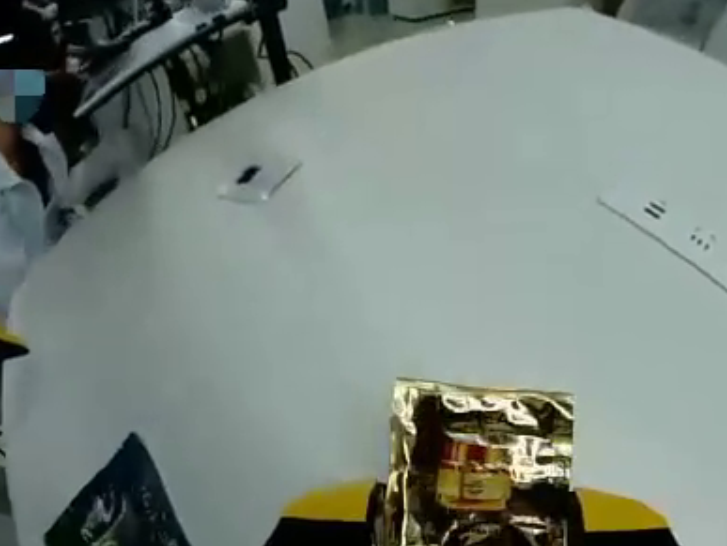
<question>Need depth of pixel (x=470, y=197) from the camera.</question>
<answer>Maybe 27.7 centimeters.</answer>
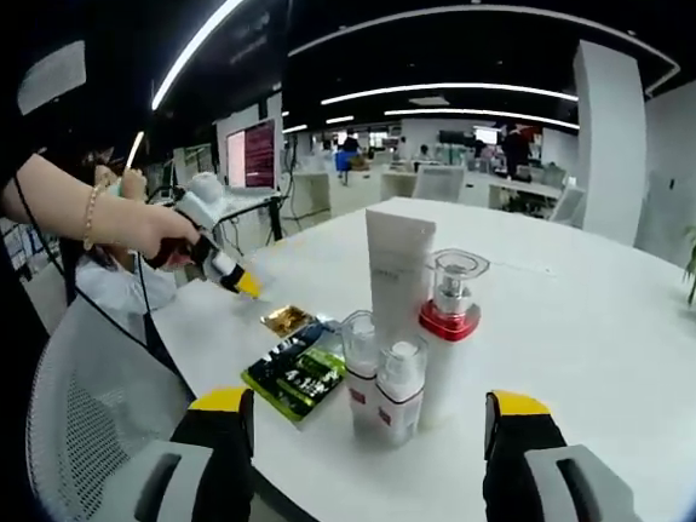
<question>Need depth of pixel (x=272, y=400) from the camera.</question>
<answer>Maybe 24.4 centimeters.</answer>
